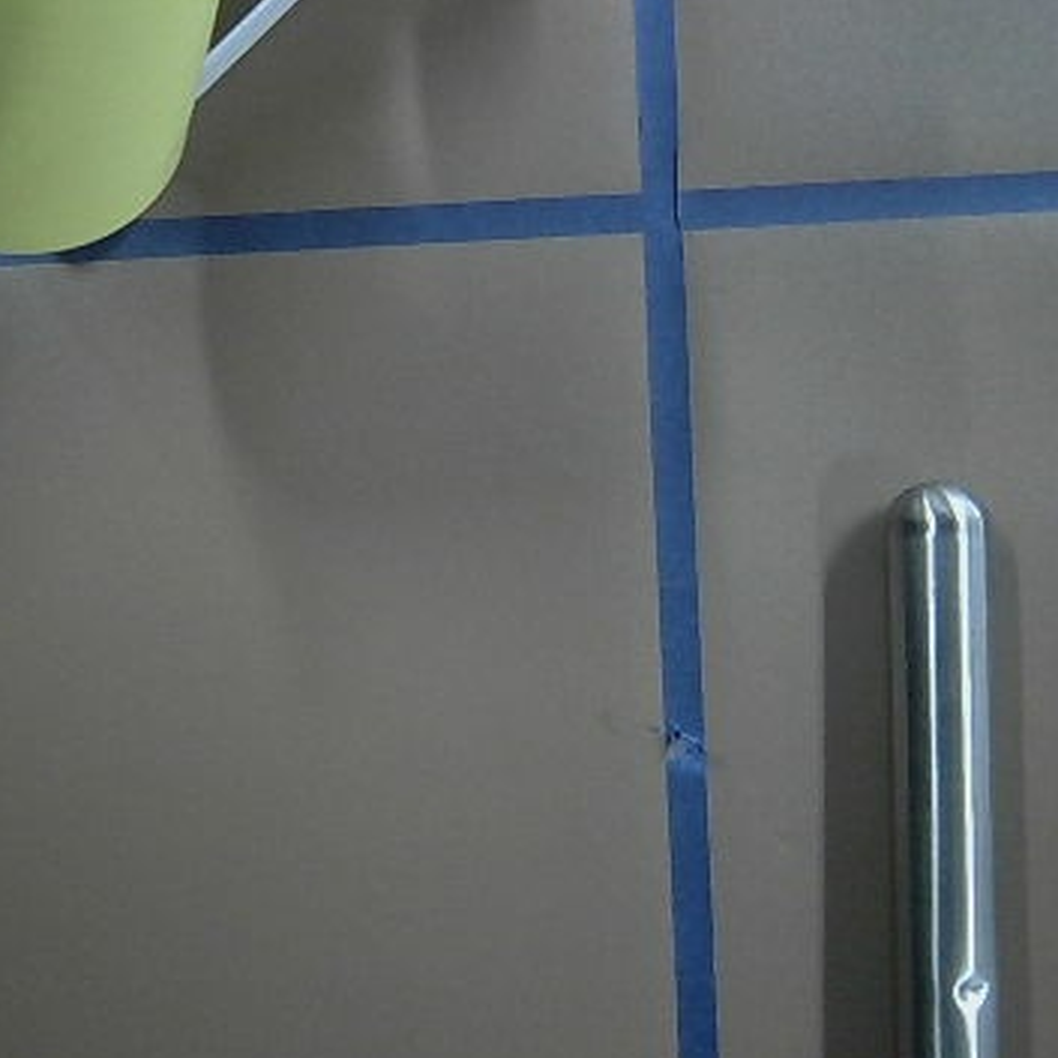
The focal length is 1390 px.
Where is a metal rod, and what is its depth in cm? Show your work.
Pixel: (939, 529)
Endpoints: (905, 842), (989, 840)
Size in the image = sqrt((989 - 905)^2 + (842 - 840)^2) = 84 px
Actual size: about 1.9 cm
Depth = focal length * actual size / size in the image = 1390 * 1.9 / 84 = 31.4 cm
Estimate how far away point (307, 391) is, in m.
0.350
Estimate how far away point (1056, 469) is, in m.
0.344
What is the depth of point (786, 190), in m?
0.345
